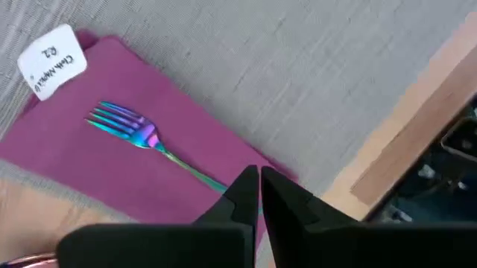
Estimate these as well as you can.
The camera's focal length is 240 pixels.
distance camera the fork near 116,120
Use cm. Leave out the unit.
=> 19.6
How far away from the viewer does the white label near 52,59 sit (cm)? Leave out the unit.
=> 17.2
